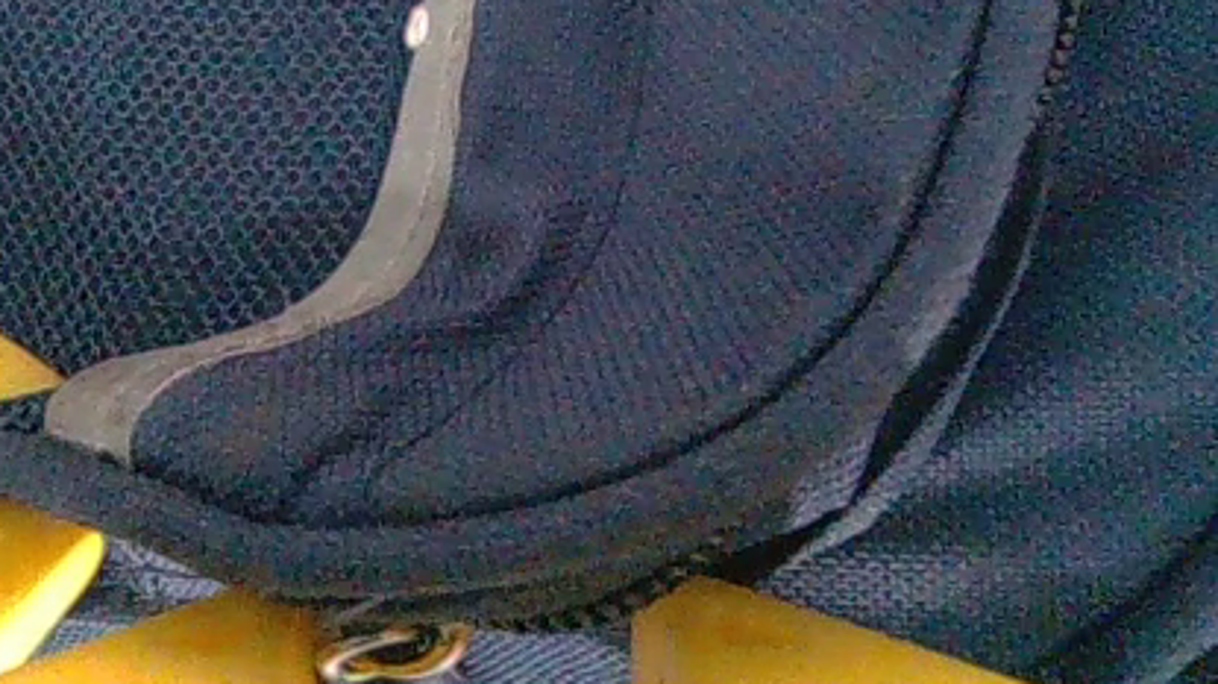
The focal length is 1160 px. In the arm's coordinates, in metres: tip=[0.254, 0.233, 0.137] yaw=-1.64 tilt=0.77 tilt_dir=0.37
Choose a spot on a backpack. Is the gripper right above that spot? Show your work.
Backpack: at (617, 36)
Spot straight below the gripper: (487, 630)
Error right in the picture ≈ 0.013 m
Error up in the picture ≈ 0.050 m
Picture right, in the arm's axes = (cos(yaw), sin(yaw)) = (cos(-1.64), sin(-1.64)) = (-0.069, -0.998)
Picture up, in the arm's axes = (-sin(yaw), cos(yaw)) = (0.998, -0.069)
Move = error right * picture right + error up * picture up = 0.013 * (-0.069, -0.998) + 0.050 * (0.998, -0.069) = (0.049, -0.016) m
New position = tip + move = (0.254, 0.233) + (0.049, -0.016) = (0.303, 0.217) m
Distance to move = sqrt(0.049^2 + (-0.016)^2) = 0.052 m
Lined up (within 0.02 m)? 0.052 >= 0.02, so no
